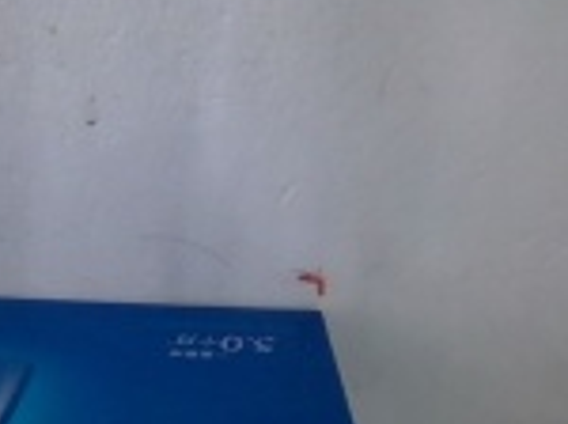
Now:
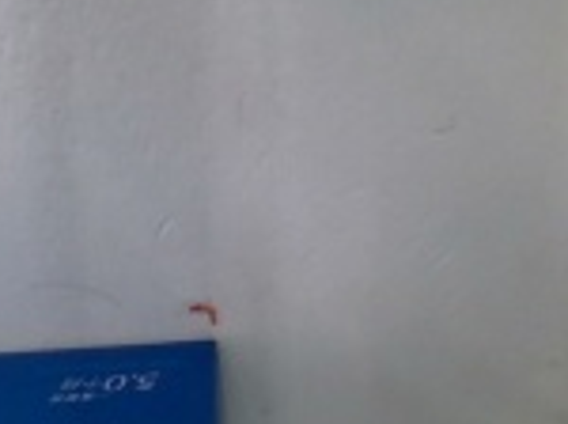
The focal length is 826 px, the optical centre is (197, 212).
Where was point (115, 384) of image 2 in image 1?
[232, 345]
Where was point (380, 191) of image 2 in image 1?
[508, 180]
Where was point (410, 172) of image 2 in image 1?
[540, 165]
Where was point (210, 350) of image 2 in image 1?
[317, 320]
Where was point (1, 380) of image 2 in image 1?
[110, 329]
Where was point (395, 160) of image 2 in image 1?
[528, 152]
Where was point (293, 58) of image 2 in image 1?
[446, 37]
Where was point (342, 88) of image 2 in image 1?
[489, 74]
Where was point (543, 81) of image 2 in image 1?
out of view
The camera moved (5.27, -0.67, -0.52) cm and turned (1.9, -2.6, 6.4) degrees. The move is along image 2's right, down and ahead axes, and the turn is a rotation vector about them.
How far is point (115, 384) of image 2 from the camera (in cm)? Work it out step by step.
Same point in image 1: (232, 345)
Lens distortion: small
Corrected for the turn = (232, 345) rotated by (-1.9, 2.6, -6.4) degrees = (286, 367)
Parallax in x = 286 - 115 = 171 px
Pixels from centre = 286 - 197 = 89 px
Depth = (focal length * move right - pixels from centre * move ahead) / parallax = (826 * 5.27 - 89 * (-0.52)) / 171 = (4353.02 - (-46.28)) / 171 = 4399.3 / 171 = 25.7 cm
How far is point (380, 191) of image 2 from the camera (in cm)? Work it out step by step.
Same point in image 1: (508, 180)
Lens distortion: small
Corrected for the turn = (508, 180) rotated by (-1.9, 2.6, -6.4) degrees = (547, 170)
Parallax in x = 547 - 380 = 167 px
Pixels from centre = 547 - 197 = 350 px
Depth = (focal length * move right - pixels from centre * move ahead) / parallax = (826 * 5.27 - 350 * (-0.52)) / 167 = (4353.02 - (-182)) / 167 = 4535.02 / 167 = 27.2 cm
